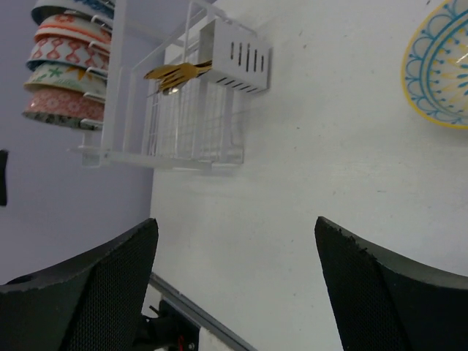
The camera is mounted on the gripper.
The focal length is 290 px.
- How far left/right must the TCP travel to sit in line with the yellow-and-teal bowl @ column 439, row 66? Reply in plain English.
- That's 0.195 meters right.
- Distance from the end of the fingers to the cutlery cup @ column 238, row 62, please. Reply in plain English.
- Something like 0.360 meters.
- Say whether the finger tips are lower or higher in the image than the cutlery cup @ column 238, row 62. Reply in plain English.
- In the image, the finger tips appear lower than the cutlery cup @ column 238, row 62.
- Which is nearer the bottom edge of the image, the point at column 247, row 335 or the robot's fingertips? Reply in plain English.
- The point at column 247, row 335 is closer to the bottom edge than the robot's fingertips.
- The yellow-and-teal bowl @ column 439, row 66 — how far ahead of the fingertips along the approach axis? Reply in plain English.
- 0.180 meters from the fingertips.
